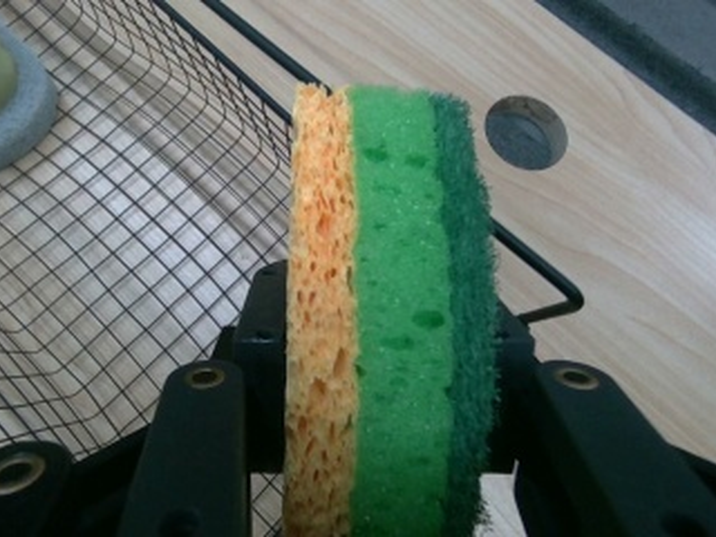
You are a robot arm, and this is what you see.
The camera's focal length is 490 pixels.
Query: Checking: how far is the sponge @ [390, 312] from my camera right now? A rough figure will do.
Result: 6 centimetres.
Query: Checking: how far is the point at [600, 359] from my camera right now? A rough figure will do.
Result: 25 centimetres.
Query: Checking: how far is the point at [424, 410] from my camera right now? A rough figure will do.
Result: 6 centimetres.
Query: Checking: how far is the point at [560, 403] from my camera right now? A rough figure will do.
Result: 7 centimetres.
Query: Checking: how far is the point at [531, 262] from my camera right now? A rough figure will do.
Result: 13 centimetres.
